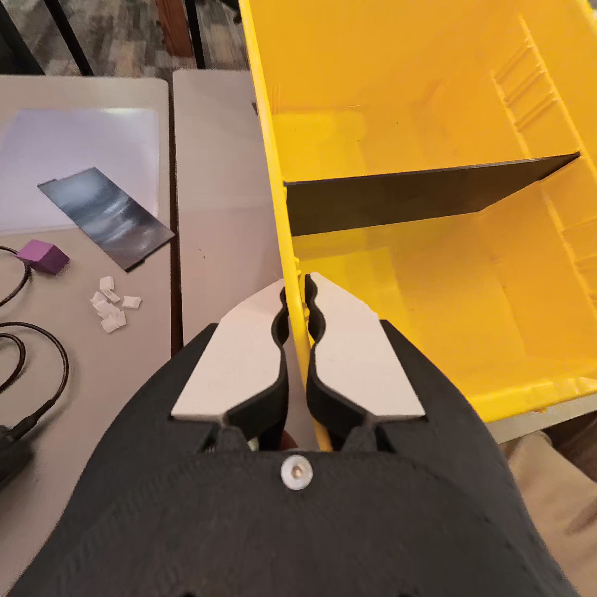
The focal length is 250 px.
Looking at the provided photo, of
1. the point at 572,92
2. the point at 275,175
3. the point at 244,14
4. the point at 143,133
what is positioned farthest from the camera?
the point at 143,133

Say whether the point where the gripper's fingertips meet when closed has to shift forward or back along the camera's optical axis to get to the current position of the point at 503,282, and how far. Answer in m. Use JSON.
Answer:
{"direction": "forward", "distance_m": 0.065}

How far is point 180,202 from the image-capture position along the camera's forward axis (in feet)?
1.105

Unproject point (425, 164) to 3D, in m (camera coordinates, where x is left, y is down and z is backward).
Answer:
(-0.116, -0.122, -0.229)

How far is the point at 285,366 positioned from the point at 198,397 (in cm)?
2.5

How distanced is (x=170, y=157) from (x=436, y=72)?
37.2cm

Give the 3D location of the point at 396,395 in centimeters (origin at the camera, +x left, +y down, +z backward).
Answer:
(-2.6, 2.6, -6.7)

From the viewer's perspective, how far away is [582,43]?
0.151 m

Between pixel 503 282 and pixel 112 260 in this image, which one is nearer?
pixel 503 282

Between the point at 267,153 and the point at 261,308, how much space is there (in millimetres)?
71

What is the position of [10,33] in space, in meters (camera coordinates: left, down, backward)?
(0.656, -0.603, -0.571)

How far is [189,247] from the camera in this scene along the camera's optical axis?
303 millimetres

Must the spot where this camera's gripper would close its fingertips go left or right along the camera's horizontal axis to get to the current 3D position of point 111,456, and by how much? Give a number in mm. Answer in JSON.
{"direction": "left", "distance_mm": 41}

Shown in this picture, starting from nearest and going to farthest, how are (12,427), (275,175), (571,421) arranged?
(275,175) < (12,427) < (571,421)

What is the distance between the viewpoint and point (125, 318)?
0.863 ft

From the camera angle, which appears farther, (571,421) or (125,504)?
(571,421)

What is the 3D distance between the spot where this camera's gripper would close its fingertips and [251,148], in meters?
0.370

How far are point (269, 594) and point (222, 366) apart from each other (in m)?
0.049

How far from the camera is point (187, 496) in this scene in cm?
4.6

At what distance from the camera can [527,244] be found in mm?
190

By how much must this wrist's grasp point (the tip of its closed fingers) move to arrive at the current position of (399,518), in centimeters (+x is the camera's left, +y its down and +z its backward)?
(-1.7, 4.8, 10.0)

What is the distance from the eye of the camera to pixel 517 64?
18.1cm

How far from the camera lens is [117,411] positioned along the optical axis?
0.223 metres

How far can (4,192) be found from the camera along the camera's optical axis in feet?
1.069

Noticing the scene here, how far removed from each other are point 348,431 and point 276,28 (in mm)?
249

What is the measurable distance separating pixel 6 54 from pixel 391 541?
1.077 metres

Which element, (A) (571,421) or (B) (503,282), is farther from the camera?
(A) (571,421)
